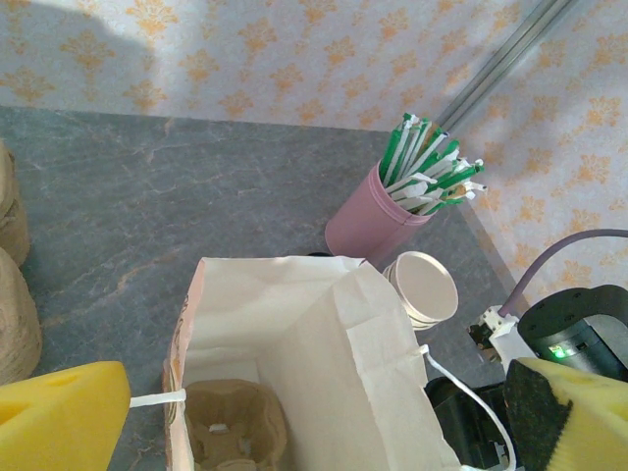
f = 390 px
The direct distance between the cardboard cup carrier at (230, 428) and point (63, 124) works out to 457 millimeters.
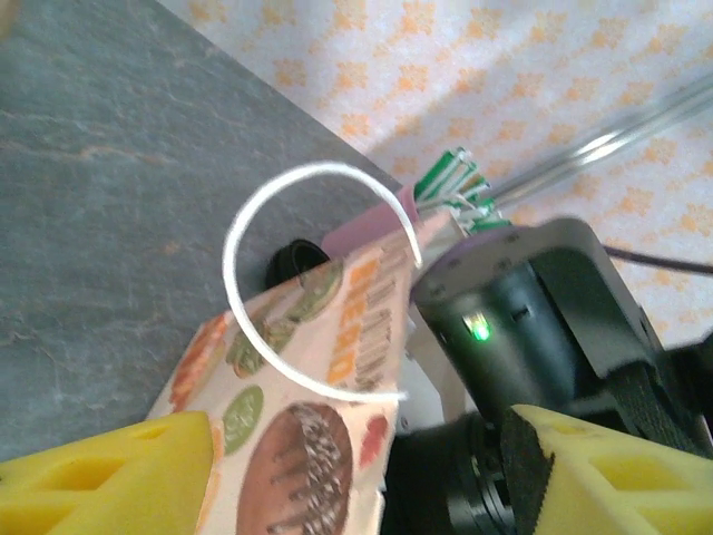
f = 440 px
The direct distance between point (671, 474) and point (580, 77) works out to 783 millimeters.
